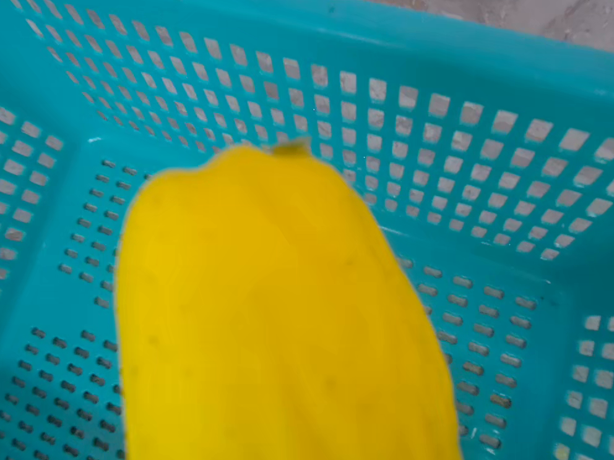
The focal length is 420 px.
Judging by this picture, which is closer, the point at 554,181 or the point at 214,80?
the point at 554,181

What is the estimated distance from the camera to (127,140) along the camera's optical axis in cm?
25.0

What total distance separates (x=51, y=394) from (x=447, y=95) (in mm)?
242

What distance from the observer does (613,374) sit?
0.155 metres

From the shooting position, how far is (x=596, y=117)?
0.120m

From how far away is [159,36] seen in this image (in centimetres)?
16.5

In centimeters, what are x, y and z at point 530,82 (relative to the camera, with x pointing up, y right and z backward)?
(4.0, 6.5, -12.0)

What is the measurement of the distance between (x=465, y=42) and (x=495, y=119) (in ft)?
0.096

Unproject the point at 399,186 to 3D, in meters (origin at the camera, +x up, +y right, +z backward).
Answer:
(0.018, 0.042, -0.186)

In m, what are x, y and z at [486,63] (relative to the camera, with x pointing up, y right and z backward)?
(0.045, 0.052, -0.122)

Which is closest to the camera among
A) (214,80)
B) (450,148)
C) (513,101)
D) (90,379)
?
(513,101)

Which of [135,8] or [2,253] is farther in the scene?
[2,253]

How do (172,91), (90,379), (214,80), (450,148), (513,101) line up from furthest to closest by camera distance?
(90,379) > (172,91) > (214,80) > (450,148) > (513,101)

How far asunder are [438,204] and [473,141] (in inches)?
1.73

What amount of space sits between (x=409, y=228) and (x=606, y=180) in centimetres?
8.9

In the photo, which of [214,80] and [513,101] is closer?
[513,101]

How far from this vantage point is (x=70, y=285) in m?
0.241

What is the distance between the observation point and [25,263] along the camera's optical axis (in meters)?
0.244

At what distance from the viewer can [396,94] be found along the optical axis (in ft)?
0.465

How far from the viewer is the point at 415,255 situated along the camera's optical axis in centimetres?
21.1

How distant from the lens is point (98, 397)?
223 mm

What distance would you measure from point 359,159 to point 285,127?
3.5cm

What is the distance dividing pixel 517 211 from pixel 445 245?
0.136ft
